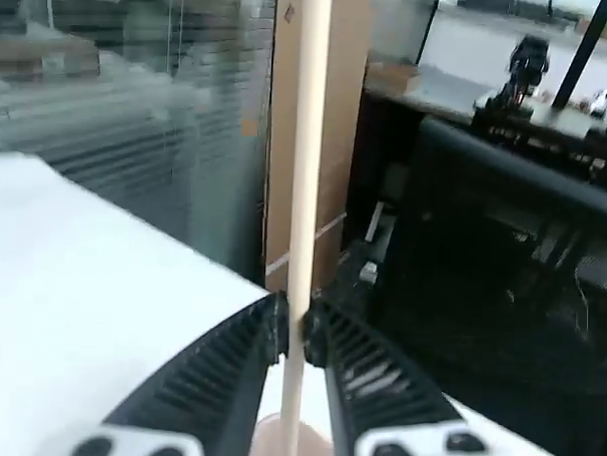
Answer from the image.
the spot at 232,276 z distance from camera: 50.7 cm
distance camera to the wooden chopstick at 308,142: 11.7 cm
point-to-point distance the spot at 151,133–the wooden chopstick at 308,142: 86.6 cm
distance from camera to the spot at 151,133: 91.1 cm
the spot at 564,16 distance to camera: 188.1 cm
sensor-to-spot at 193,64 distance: 95.0 cm
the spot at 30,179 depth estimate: 59.6 cm
